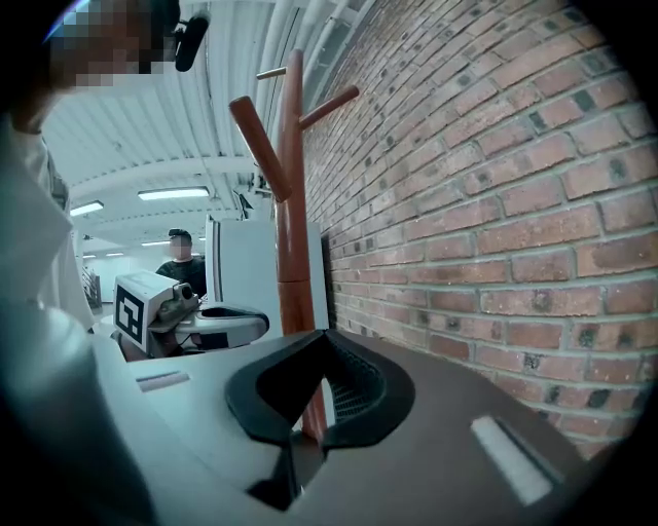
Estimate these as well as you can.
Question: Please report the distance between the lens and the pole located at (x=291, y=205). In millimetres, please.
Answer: 139 millimetres

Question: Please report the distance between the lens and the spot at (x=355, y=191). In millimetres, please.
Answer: 598 millimetres

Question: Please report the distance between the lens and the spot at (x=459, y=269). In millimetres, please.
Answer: 272 millimetres

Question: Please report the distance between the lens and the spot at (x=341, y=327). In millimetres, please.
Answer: 779 millimetres

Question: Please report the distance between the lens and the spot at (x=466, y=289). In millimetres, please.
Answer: 258 millimetres

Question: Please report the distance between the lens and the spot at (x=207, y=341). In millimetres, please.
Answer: 124 millimetres

